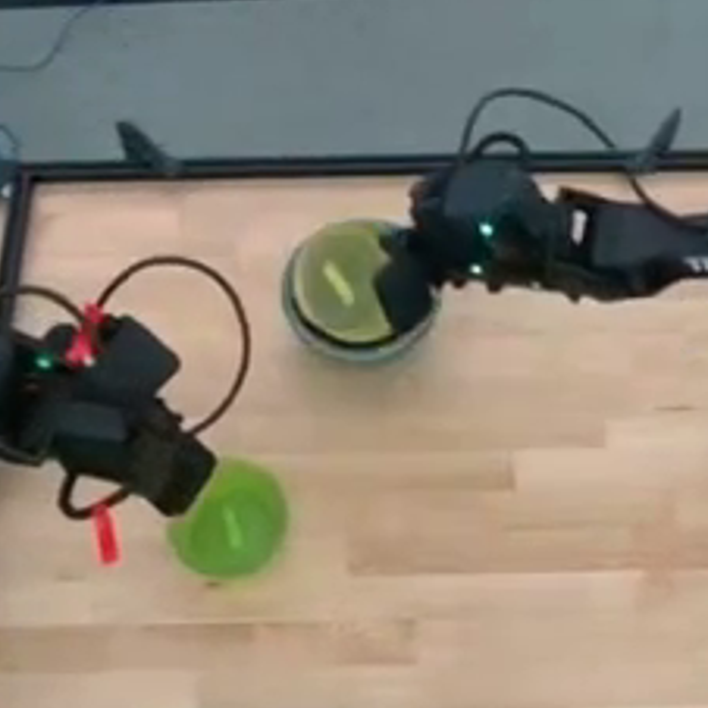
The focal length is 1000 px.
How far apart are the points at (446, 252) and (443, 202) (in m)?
0.061
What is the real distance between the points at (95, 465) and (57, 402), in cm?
5.1
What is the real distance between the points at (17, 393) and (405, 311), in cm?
34.3
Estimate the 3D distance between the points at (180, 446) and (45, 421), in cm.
13.1
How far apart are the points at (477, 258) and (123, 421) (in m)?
0.352
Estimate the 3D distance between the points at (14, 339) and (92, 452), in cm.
9.3
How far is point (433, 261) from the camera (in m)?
0.910
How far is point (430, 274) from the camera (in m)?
0.898
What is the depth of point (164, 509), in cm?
78.0
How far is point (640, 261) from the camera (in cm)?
76.9
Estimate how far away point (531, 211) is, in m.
0.785
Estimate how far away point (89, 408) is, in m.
0.673
